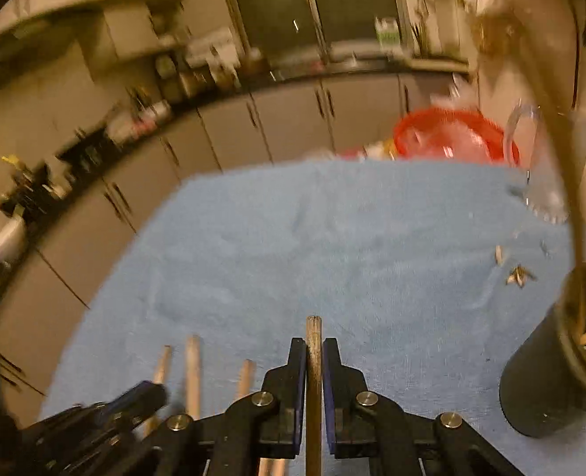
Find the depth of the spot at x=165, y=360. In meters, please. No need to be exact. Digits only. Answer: 0.21
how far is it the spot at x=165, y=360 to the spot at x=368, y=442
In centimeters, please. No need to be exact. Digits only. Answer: 21
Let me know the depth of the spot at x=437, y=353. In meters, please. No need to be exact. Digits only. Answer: 0.16
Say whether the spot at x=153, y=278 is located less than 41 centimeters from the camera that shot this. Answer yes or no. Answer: yes
